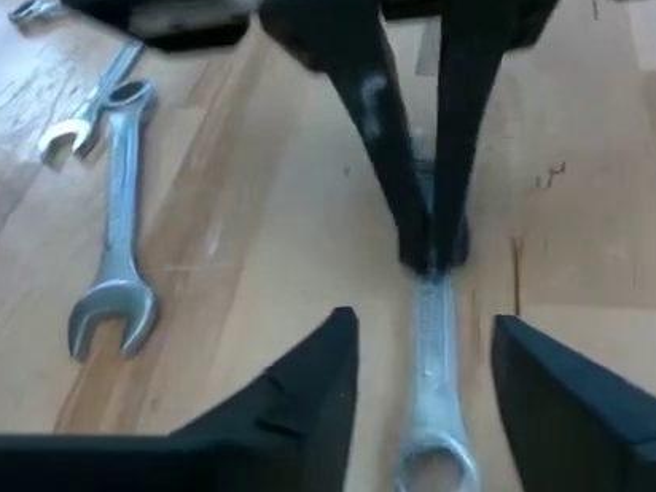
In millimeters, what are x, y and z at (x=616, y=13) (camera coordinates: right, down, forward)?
(124, -100, 210)

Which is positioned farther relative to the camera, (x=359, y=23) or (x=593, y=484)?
(x=359, y=23)

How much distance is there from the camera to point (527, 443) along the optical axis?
8.2cm

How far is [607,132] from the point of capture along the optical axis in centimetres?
17.3

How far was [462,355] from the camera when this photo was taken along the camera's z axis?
0.458ft

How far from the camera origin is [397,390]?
0.455ft

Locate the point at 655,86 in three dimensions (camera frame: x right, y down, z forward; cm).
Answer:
(12.2, -5.9, 18.0)

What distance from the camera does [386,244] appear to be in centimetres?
16.8

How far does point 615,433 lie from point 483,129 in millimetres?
148

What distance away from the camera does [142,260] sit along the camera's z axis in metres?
0.190

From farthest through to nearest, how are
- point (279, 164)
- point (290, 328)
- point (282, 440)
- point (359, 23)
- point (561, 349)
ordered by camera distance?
point (279, 164) > point (290, 328) > point (359, 23) > point (561, 349) > point (282, 440)

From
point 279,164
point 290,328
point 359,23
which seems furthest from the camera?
point 279,164

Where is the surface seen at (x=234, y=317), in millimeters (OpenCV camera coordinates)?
(-29, 23, 166)

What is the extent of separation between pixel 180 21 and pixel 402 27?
115mm

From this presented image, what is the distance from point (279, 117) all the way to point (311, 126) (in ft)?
0.057

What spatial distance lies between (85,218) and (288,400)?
0.562 ft

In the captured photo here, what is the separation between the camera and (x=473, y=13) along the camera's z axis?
0.402 feet

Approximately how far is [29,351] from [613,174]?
0.661ft

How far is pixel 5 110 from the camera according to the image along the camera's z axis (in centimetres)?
27.4

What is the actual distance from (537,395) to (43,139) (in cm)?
24.8

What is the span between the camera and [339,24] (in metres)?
0.129

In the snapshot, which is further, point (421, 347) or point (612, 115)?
point (612, 115)

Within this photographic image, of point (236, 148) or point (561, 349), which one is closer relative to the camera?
point (561, 349)
